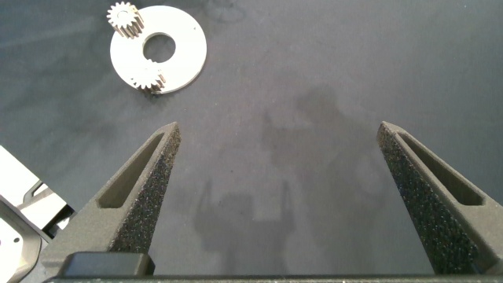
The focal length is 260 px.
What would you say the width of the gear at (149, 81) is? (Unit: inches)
About 1.5in across.

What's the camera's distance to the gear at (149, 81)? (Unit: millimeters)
Its depth is about 353mm.

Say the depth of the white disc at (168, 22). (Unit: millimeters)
It's 380mm away.

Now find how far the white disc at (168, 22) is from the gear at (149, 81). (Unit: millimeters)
Roughly 100mm.

